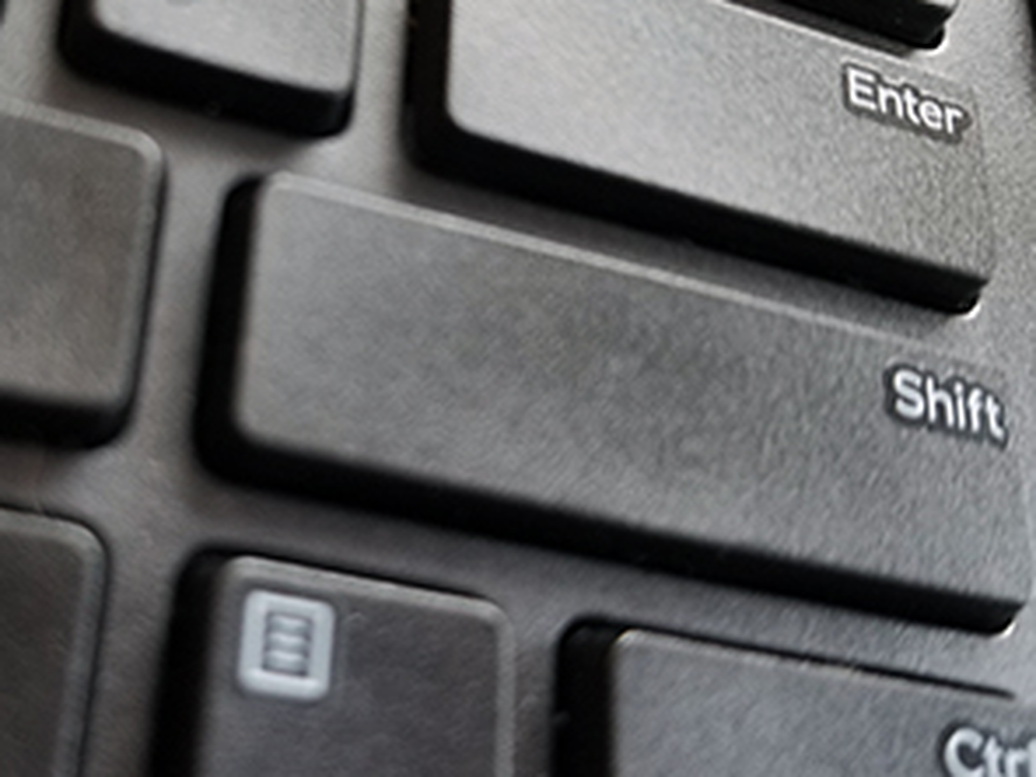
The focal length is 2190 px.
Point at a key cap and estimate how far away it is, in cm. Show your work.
Pixel: (607, 411)
Opposite edges: (222, 306), (1020, 516)
Apparent size = √((1020 − 222)² + (516 − 306)²) = 825 px
Real size ≈ 3.8 cm
Distance = focal length × real size / apparent size = 2190 × 3.8 / 825 = 10.1 cm
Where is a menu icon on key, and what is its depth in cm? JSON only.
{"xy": [285, 645], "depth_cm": 9.1}
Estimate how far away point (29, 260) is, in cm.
9.4
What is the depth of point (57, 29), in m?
0.101
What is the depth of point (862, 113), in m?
0.115
